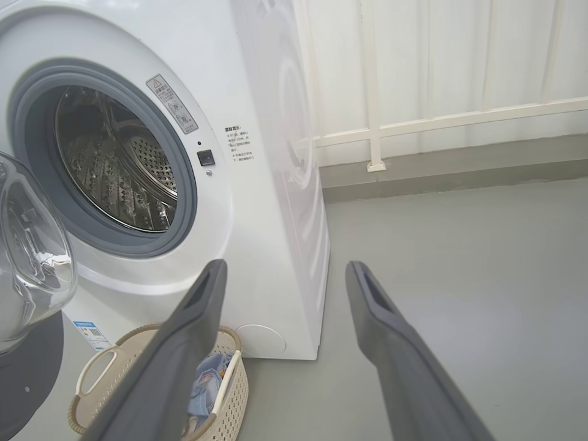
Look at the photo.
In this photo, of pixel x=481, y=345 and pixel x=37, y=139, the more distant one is pixel x=481, y=345.
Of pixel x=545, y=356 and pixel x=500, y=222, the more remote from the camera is pixel x=500, y=222.
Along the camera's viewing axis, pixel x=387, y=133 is 1.234 m out.
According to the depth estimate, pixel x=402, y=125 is 1.229 m from the camera.
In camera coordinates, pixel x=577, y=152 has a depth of 1.074 m.
